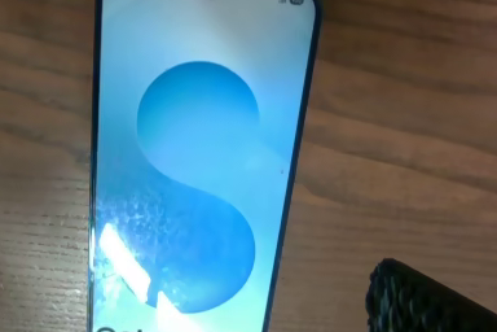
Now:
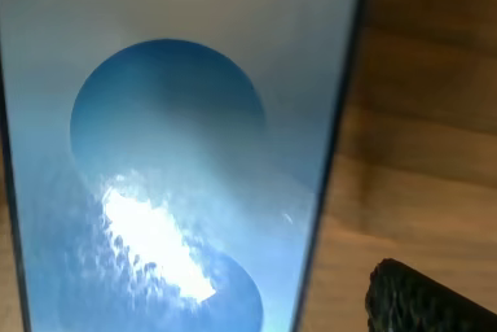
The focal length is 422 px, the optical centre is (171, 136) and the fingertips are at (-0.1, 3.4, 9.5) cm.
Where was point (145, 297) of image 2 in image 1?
[176, 237]
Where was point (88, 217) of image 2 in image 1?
[142, 176]
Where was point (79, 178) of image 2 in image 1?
[139, 150]
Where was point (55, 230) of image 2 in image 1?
[119, 184]
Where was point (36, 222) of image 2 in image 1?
[108, 178]
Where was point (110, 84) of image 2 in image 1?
[165, 89]
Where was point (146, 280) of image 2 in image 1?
[178, 224]
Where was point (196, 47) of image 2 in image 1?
[218, 66]
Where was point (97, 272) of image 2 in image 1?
[145, 216]
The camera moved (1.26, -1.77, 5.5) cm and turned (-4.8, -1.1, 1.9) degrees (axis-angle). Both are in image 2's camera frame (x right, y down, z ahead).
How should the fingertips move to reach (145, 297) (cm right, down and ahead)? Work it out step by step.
Same point in image 1: (176, 237)
Lens distortion: small
Corrected for the turn = (176, 237) rotated by (4.8, 1.1, -1.9) degrees = (187, 200)
Disparity in y = 200 - 297 = -97 px
Pixels from centre = 200 - 136 = 64 px
Depth = (focal length · move down - pixels from centre · move ahead) / disparity = (422 · (-1.77) - 64 · 5.5) / (-97) = (-746.94 - 352) / (-97) = -1098.94 / (-97) = 11.3 cm
Right of the camera = (x - centre x) · depth / focal length = (145 - 171) · 11.3 / 422 = -0.7 cm
Down from the camera = (y - centre y) · depth / focal length = (297 - 136) · 11.3 / 422 = 4.3 cm
From the fingertips = (right, down, depth) - fingertips = (-0.7, 4.3, 11.3) - (-0.1, 3.4, 9.5) = (-0.6, 0.9, 1.8) cm
If I closed now, would that point be between the fingertips? maybe
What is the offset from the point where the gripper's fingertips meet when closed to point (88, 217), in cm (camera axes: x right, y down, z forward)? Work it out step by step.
Same point in image 1: (142, 176)
Lens distortion: small
Corrected for the turn = (142, 176) rotated by (4.8, 1.1, -1.9) degrees = (151, 141)
Disparity in y = 141 - 217 = -76 px
Pixels from centre = 141 - 136 = 5 px
Depth = (focal length · move down - pixels from centre · move ahead) / disparity = (422 · (-1.77) - 5 · 5.5) / (-76) = (-746.94 - 27.5) / (-76) = -774.44 / (-76) = 10.2 cm
Right of the camera = (x - centre x) · depth / focal length = (88 - 171) · 10.2 / 422 = -2.0 cm
Down from the camera = (y - centre y) · depth / focal length = (217 - 136) · 10.2 / 422 = 2.0 cm
From the fingertips = (right, down, depth) - fingertips = (-2.0, 2.0, 10.2) - (-0.1, 3.4, 9.5) = (-1.9, -1.4, 0.7) cm
If I closed now, would that point be between the fingertips? maybe
